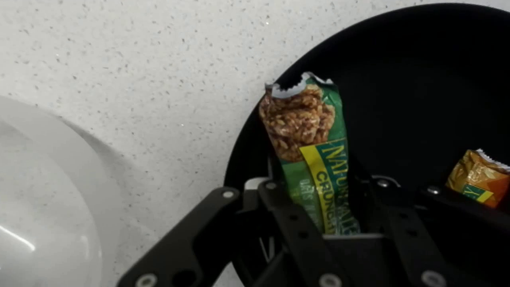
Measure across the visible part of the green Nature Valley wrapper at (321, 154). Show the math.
True size ≈ 3.4 cm
Opposite edges: (282, 167), (347, 147)
Size in the image = √((347 − 282)² + (167 − 147)²) = 68 px
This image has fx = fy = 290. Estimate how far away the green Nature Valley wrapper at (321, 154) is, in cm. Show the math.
Distance = focal length × true size / size in the image = 290 × 3.4 / 68 = 14.5 cm
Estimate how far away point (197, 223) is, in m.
0.102
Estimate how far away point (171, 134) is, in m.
0.254
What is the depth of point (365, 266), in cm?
8.3
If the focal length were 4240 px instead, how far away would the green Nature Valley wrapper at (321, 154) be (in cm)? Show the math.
Distance = focal length × true size / size in the image = 4240 × 3.4 / 68 = 212.0 cm
